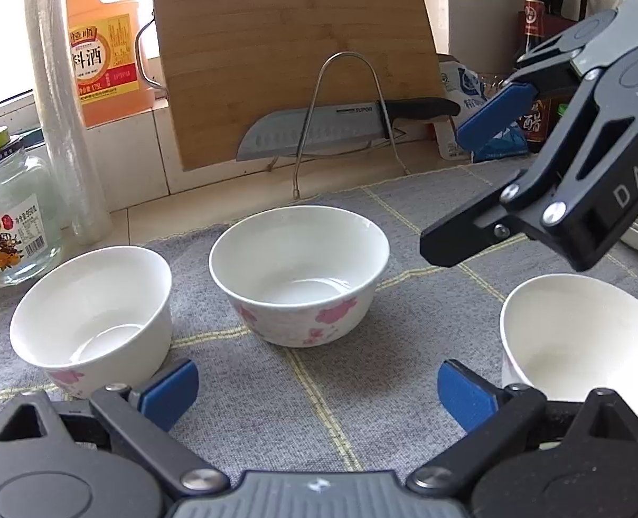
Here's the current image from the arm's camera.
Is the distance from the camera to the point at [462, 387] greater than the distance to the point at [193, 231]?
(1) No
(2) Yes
(1) No
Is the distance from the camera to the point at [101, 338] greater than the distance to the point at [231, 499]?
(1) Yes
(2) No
(1) Yes
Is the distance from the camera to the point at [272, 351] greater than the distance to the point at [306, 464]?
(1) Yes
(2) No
(1) Yes
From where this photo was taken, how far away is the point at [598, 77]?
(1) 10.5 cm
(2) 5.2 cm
(1) 10.5 cm
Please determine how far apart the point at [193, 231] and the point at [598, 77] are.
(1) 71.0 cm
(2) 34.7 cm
(2) 34.7 cm
